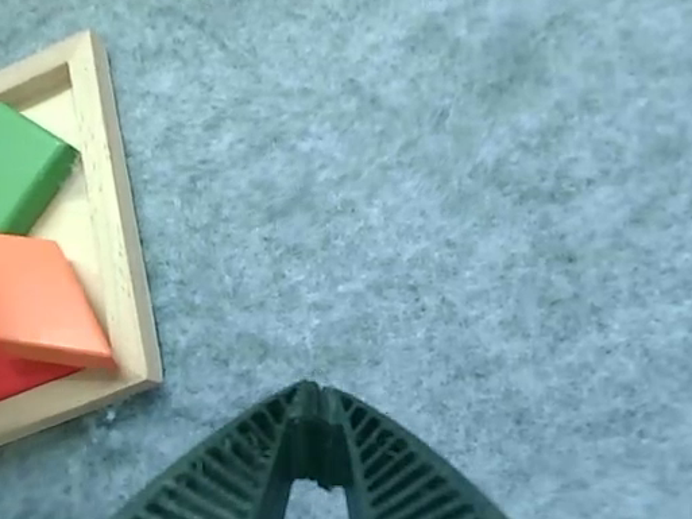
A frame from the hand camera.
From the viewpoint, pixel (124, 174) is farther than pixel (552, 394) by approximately 4.7cm.
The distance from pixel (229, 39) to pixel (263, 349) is 10.1cm.
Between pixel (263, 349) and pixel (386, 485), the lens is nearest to pixel (386, 485).
